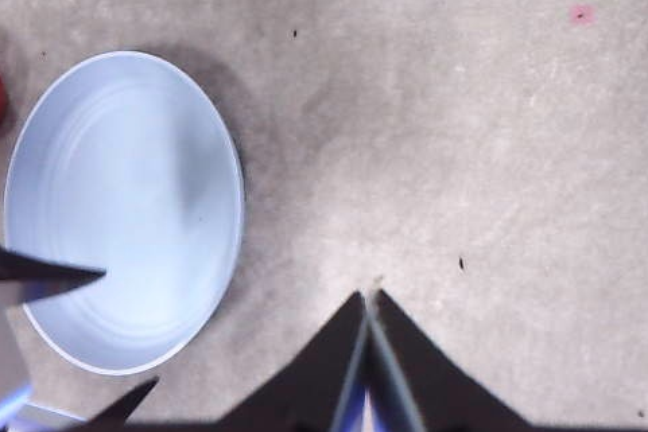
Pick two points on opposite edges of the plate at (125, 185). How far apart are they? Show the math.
Actual size ≈ 19.9 cm
Edge pixels: (123, 51), (123, 373)
Size in pixels = 373 - 51 = 322 px
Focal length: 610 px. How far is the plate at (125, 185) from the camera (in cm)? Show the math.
Distance = focal length * actual size / size in pixels = 610 * 19.9 / 322 = 37.7 cm
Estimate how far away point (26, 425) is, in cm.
43.1
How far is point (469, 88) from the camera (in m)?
0.31
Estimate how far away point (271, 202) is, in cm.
36.1
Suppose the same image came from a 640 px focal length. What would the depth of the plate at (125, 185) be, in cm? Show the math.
Distance = focal length * actual size / size in pixels = 640 * 19.9 / 322 = 39.6 cm
